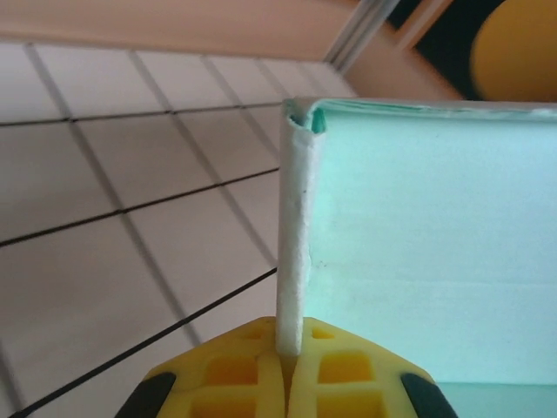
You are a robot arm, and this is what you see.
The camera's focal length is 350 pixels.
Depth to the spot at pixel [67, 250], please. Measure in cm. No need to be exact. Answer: 23 cm
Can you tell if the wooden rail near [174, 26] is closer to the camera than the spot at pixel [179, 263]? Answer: no
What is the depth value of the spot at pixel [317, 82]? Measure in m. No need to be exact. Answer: 0.59 m
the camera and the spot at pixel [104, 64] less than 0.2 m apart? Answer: no
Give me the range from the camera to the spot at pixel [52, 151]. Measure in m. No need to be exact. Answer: 0.27 m
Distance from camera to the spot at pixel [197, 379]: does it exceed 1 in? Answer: yes
